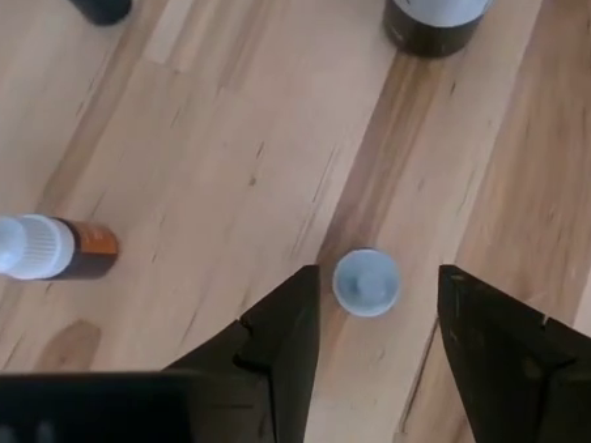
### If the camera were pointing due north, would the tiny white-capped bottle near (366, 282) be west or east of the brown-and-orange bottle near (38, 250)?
east

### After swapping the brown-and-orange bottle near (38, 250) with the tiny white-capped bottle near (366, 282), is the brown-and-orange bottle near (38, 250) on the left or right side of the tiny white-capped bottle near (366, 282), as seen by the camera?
right

